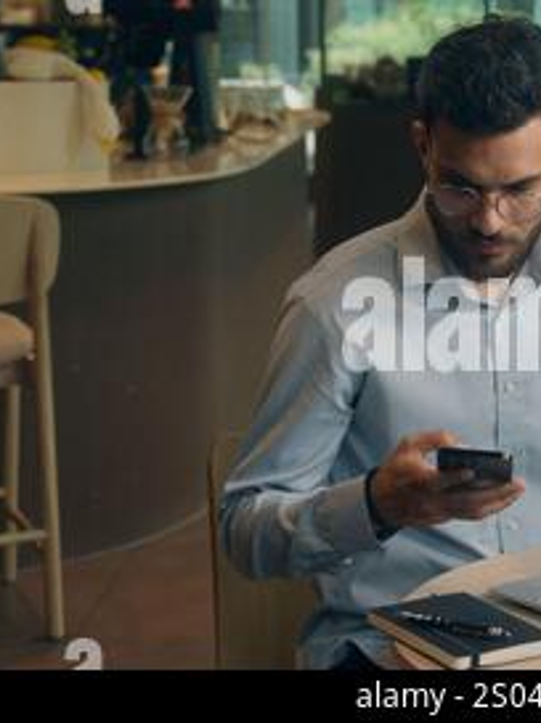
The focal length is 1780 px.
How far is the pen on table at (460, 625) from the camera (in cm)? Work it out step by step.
Edge pixels: (399, 616), (509, 635)
Real size ≈ 11.2 cm
Size in pixels = √((509 - 399)² + (635 - 616)²) = 112 px
Depth = focal length × real size / size in pixels = 1780 × 11.2 / 112 = 178.0 cm
